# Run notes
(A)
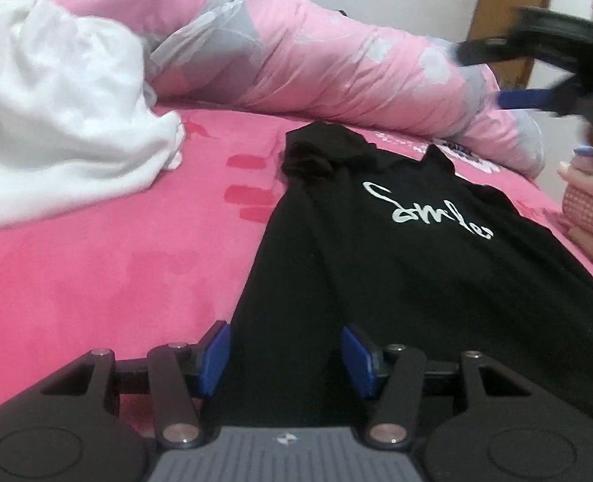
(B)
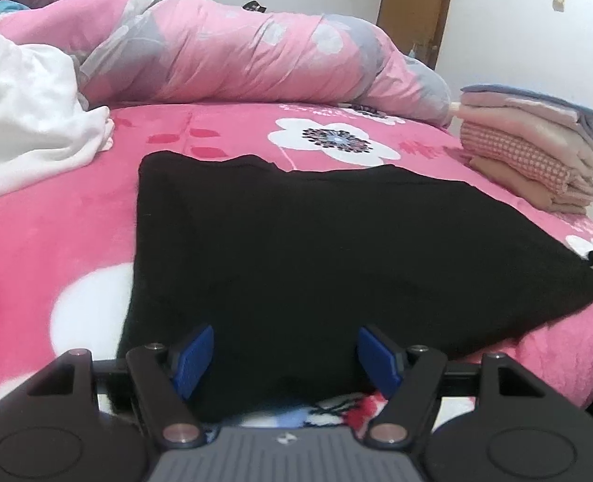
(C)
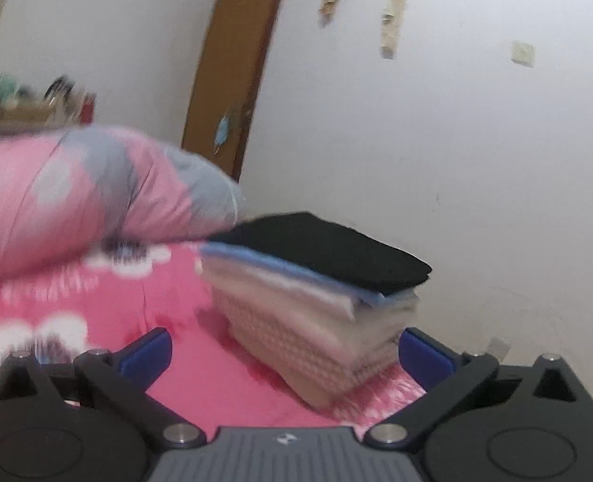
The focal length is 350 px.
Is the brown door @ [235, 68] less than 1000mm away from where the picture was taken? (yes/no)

no

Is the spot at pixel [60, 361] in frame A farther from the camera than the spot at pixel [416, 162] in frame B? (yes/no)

no

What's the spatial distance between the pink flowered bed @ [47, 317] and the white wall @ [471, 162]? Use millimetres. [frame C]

approx. 1329mm

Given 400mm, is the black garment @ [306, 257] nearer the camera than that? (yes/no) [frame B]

yes

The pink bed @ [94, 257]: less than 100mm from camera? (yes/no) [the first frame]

no

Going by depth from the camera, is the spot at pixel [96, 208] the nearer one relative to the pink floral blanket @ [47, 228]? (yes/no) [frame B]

no

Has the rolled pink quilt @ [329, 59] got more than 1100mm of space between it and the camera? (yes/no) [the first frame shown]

no

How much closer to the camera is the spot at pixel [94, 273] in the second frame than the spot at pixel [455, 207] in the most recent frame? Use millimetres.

1030mm

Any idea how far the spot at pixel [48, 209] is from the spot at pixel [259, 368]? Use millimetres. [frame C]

approx. 486mm

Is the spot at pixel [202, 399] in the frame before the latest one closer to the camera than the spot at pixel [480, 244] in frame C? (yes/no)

yes

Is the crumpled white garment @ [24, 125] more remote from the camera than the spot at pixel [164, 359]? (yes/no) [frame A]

yes

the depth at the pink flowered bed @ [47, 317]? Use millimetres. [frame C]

approx. 462mm

